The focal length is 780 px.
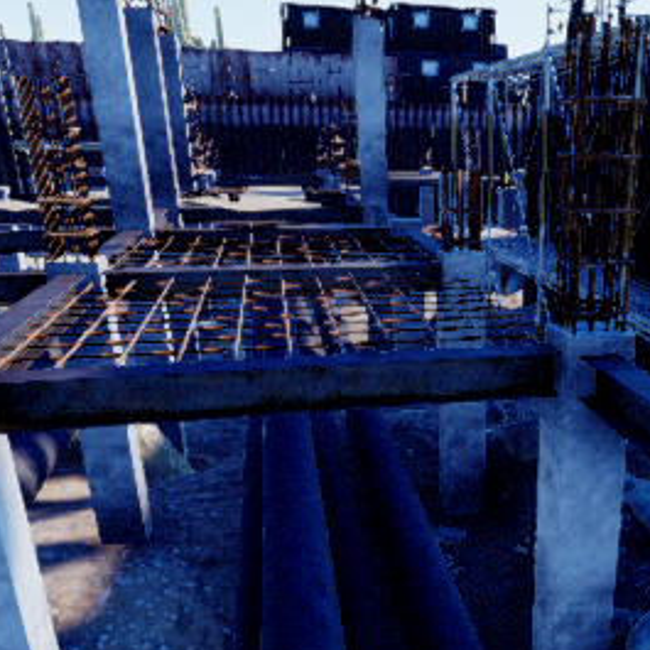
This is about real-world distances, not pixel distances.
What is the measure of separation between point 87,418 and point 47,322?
8.35ft

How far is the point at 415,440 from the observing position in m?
14.2

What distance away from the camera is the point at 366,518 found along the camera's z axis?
1205 cm

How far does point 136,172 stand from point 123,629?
8.58 meters

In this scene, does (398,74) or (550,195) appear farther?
(398,74)

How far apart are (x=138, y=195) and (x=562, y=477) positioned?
1112 cm

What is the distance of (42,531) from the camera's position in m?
12.5

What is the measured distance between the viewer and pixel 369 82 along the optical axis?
66.7ft

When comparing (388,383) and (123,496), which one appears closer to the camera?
(388,383)

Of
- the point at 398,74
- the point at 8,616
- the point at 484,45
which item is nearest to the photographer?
the point at 8,616

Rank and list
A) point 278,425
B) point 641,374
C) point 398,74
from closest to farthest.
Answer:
point 641,374
point 278,425
point 398,74

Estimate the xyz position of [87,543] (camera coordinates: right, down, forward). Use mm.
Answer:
(-3289, 3184, 11817)

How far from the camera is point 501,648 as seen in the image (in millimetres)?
9552

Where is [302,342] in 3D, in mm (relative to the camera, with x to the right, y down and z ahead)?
(-366, 483, 18599)

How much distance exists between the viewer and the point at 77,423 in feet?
20.9

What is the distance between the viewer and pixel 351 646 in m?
6.92

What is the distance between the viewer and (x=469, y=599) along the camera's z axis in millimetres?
10399

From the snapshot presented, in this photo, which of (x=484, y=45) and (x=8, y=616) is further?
(x=484, y=45)

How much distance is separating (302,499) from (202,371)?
2885mm

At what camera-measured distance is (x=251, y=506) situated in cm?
1018

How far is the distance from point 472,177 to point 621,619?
6.41m

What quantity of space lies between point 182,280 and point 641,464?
272 inches

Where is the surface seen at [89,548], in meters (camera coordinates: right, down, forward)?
(-3.21, 3.20, 11.62)
